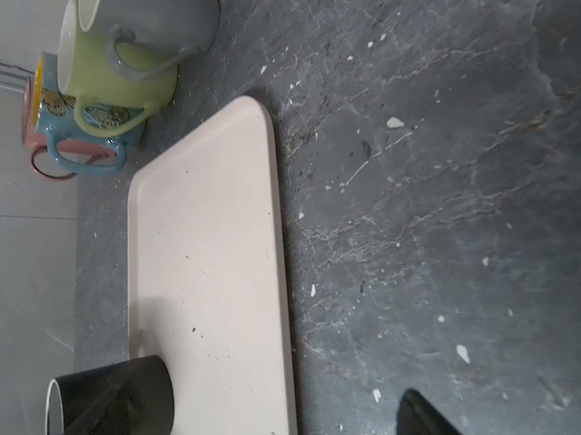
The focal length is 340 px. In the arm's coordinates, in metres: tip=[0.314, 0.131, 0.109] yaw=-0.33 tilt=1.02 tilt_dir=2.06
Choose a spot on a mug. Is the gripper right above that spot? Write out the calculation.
Mug: at (149, 6)
Where the gripper would land: (420, 347)
Error right in the image: about -0.156 m
Error up in the image: about 0.225 m
Image right, in the arm's axes = (cos(yaw), sin(yaw)) = (cos(-0.33), sin(-0.33)) = (0.946, -0.324)
Image up, in the arm's axes = (-sin(yaw), cos(yaw)) = (0.324, 0.946)
Move = error right * image right + error up * image up = -0.156 * (0.946, -0.324) + 0.225 * (0.324, 0.946) = (-0.075, 0.263) m
New position = tip + move = (0.314, 0.131) + (-0.075, 0.263) = (0.239, 0.394) m
Length of the move = sqrt((-0.075)^2 + 0.263^2) = 0.273 m
Lined up (within 0.02 m)? 0.273 >= 0.02, so no
